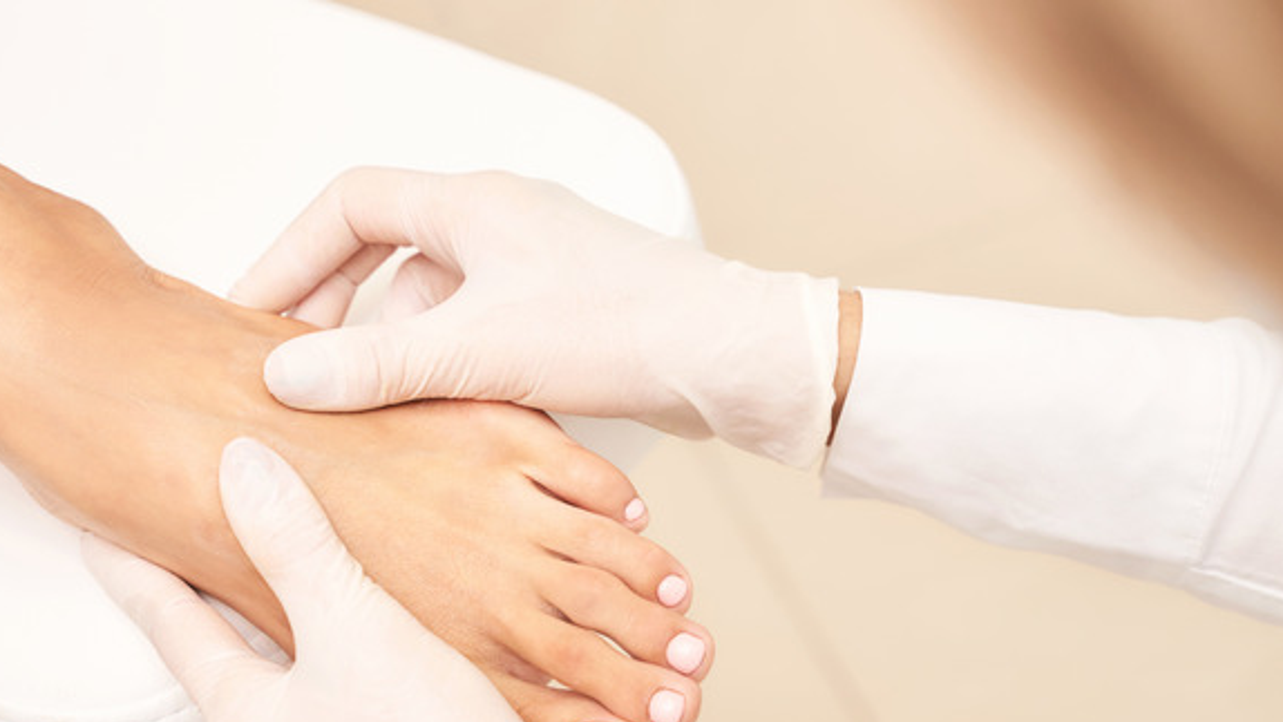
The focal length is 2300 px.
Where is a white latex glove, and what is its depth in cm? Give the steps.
Location: (544, 314)
Endpoints: (258, 264), (834, 367)
Apparent span = sqrt((834 - 258)^2 + (367 - 264)^2) = 585 px
Physical span ≈ 14.5 cm
Distance = focal length * physical span / apparent span = 2300 * 14.5 / 585 = 57.0 cm
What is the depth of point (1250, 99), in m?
0.28
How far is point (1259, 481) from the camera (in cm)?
55.0
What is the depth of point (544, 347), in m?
0.56
